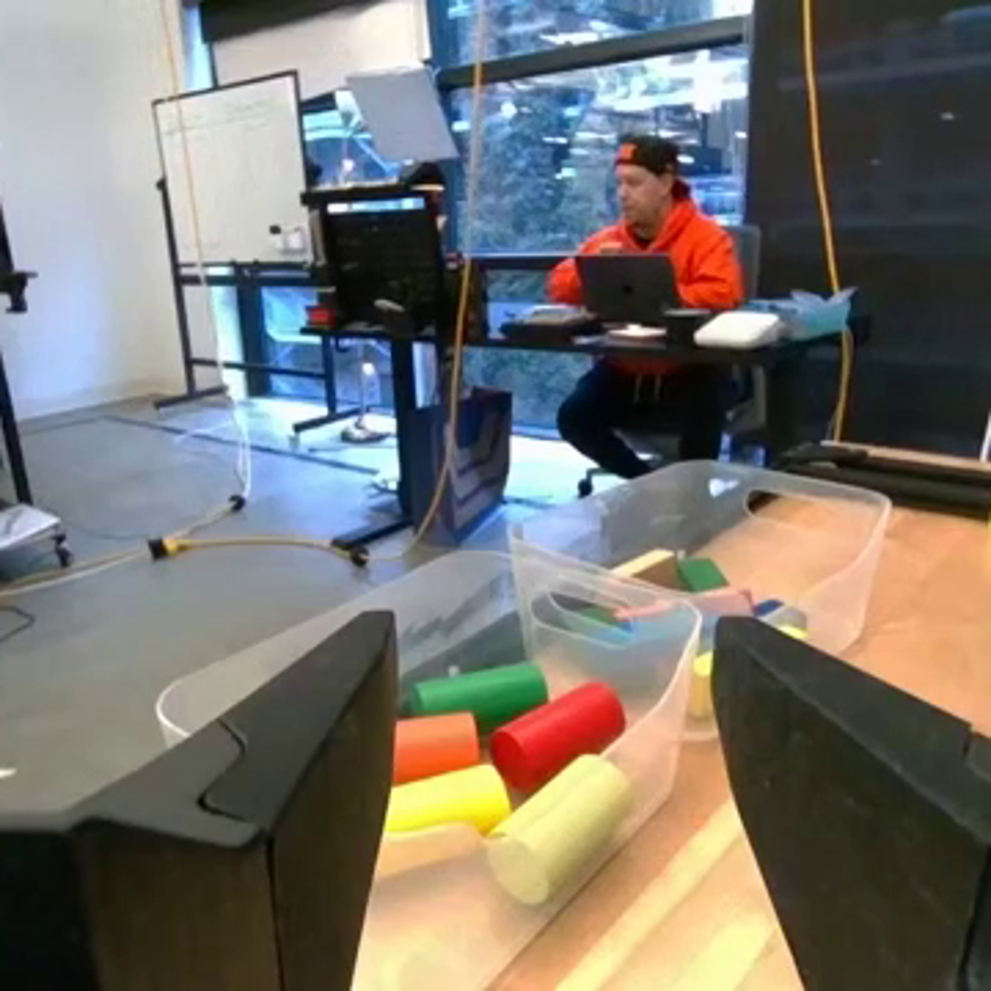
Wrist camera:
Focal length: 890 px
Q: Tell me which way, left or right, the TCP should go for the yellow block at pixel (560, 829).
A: Pretty sure it's right.
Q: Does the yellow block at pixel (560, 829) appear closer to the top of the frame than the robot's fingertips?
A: No.
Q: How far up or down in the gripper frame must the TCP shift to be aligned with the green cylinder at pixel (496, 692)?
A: It's 16.6 centimetres down.
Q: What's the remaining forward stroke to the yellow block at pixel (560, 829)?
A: Approx. 17.0 centimetres.
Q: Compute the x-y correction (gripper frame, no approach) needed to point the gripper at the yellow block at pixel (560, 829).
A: Go 2.8 centimetres right and 16.8 centimetres down.
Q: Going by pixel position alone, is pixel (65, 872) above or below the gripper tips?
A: In the image, pixel (65, 872) is below the gripper tips.
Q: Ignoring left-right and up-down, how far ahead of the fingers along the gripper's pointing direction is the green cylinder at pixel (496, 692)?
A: 26.0 centimetres forward.
